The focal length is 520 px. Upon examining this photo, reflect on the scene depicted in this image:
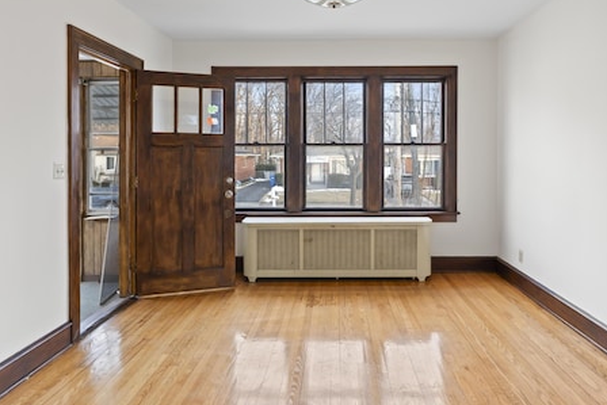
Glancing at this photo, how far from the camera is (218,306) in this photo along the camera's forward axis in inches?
180

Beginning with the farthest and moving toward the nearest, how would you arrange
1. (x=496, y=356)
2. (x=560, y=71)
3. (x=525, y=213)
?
1. (x=525, y=213)
2. (x=560, y=71)
3. (x=496, y=356)

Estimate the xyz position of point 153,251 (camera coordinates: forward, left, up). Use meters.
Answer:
(4.90, 1.38, -0.45)

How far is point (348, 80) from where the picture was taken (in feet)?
18.9

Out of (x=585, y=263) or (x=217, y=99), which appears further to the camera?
(x=217, y=99)

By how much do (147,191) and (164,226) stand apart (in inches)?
14.3

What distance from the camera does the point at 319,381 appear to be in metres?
2.99

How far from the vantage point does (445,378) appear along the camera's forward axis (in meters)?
2.98

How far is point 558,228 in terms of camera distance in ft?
13.4

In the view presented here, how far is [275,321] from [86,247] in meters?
2.56

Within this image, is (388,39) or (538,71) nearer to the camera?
(538,71)

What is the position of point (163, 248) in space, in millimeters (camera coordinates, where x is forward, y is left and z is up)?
(4915, 1301, -426)

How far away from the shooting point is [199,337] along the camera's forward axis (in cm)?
377

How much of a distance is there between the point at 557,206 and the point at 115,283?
431 centimetres

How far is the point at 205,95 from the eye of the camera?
5086mm

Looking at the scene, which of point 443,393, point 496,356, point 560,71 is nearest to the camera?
point 443,393

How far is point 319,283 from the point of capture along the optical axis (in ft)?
17.6

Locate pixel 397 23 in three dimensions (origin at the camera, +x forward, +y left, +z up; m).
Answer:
(4.92, -0.92, 1.74)

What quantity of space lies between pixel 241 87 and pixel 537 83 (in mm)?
3135

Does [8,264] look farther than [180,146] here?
No

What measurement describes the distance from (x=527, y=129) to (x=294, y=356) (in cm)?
308

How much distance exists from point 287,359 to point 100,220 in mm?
3090

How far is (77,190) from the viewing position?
3.78 meters
